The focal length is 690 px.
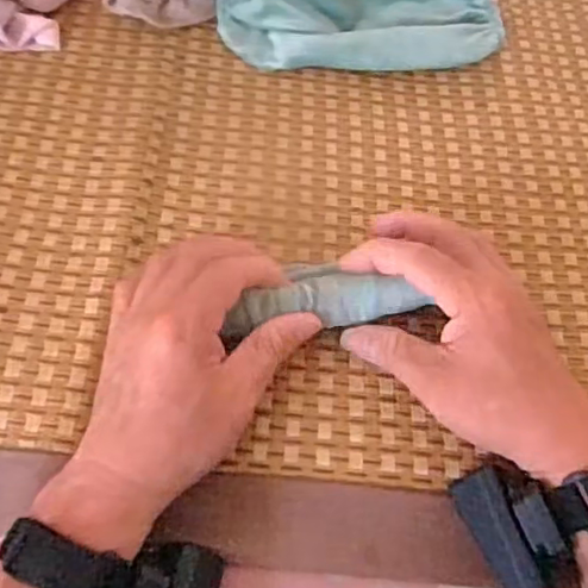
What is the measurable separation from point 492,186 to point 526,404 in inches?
7.44

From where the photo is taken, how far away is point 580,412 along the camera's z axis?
14.84 inches

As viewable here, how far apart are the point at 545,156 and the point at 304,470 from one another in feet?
0.95

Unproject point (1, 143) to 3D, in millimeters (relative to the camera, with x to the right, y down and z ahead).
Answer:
(-211, -110, 504)

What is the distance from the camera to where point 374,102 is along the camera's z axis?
530 millimetres

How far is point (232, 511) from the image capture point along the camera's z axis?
1.328 ft

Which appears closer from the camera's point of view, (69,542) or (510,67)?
(69,542)

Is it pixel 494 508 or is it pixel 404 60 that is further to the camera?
pixel 404 60

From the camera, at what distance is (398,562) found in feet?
1.31

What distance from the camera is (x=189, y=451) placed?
0.38m

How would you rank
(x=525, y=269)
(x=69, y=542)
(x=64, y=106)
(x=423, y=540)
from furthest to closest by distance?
1. (x=64, y=106)
2. (x=525, y=269)
3. (x=423, y=540)
4. (x=69, y=542)

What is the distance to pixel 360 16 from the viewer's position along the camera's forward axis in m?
0.56

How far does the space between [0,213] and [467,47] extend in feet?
1.23

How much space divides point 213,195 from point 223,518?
0.21 m

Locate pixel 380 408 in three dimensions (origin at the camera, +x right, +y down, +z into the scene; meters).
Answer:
(0.052, 0.066, 0.424)

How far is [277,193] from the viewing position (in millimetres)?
489

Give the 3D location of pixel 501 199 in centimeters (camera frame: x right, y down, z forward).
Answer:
(15.1, -6.9, 49.1)

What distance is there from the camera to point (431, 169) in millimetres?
504

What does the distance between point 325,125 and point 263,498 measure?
26.5 centimetres

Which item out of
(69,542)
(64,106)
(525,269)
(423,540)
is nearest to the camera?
(69,542)

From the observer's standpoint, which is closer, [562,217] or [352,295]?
[352,295]

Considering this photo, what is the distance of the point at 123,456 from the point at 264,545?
93 millimetres

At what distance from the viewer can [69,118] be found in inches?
20.37
